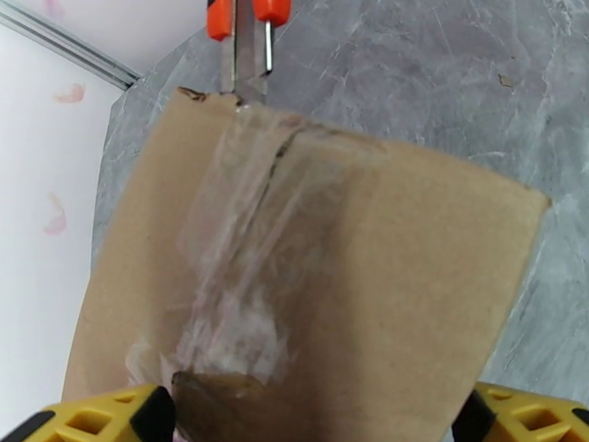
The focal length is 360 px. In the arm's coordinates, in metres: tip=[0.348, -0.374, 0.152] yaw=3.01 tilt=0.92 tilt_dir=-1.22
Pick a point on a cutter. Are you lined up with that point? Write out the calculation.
Cutter: pixel (247, 14)
Spot straight below the gripper: (323, 405)
Error right in the picture ~ -0.007 m
Error up in the picture ~ 0.114 m
Picture right, in the arm's axes = (cos(yaw), sin(yaw)) = (cos(3.01), sin(3.01)) = (-0.991, 0.131)
Picture up, in the arm's axes = (-sin(yaw), cos(yaw)) = (-0.131, -0.991)
Move = error right * picture right + error up * picture up = -0.007 * (-0.991, 0.131) + 0.114 * (-0.131, -0.991) = (-0.008, -0.114) m
Target = tip + move = (0.348, -0.374) + (-0.008, -0.114) = (0.340, -0.488) m
Length of the move = sqrt((-0.008)**2 + (-0.114)**2) = 0.114 m
Lined up (within 0.02 m)? 0.114 >= 0.02, so no
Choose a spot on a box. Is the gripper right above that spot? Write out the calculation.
Box: pixel (341, 288)
Spot straight below the gripper: (323, 405)
Error right in the picture ~ 0.014 m
Error up in the picture ~ 0.030 m
Picture right, in the arm's axes = (cos(yaw), sin(yaw)) = (cos(3.01), sin(3.01)) = (-0.991, 0.131)
Picture up, in the arm's axes = (-sin(yaw), cos(yaw)) = (-0.131, -0.991)
Move = error right * picture right + error up * picture up = 0.014 * (-0.991, 0.131) + 0.030 * (-0.131, -0.991) = (-0.018, -0.028) m
Target = tip + move = (0.348, -0.374) + (-0.018, -0.028) = (0.330, -0.402) m
Length of the move = sqrt((-0.018)**2 + (-0.028)**2) = 0.033 m
Lined up (within 0.02 m)? 0.033 >= 0.02, so no
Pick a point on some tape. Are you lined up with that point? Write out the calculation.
Tape: pixel (238, 219)
Spot straight below the gripper: (323, 405)
Error right in the picture ~ -0.014 m
Error up in the picture ~ 0.050 m
Picture right, in the arm's axes = (cos(yaw), sin(yaw)) = (cos(3.01), sin(3.01)) = (-0.991, 0.131)
Picture up, in the arm's axes = (-sin(yaw), cos(yaw)) = (-0.131, -0.991)
Move = error right * picture right + error up * picture up = -0.014 * (-0.991, 0.131) + 0.050 * (-0.131, -0.991) = (0.007, -0.051) m
Target = tip + move = (0.348, -0.374) + (0.007, -0.051) = (0.355, -0.425) m
Length of the move = sqrt(0.007**2 + (-0.051)**2) = 0.051 m
Lined up (within 0.02 m)? 0.051 >= 0.02, so no
